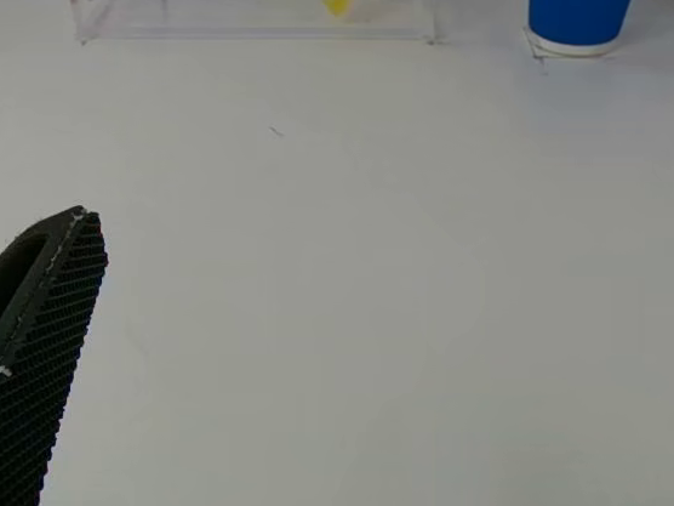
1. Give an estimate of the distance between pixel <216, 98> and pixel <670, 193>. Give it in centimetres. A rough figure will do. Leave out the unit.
25
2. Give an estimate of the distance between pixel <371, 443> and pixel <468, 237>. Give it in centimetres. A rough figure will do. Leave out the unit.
12
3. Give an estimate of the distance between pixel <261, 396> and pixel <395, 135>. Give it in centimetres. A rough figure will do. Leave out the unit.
19
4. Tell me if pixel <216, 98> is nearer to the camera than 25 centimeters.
No
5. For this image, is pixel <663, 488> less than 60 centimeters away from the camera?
Yes
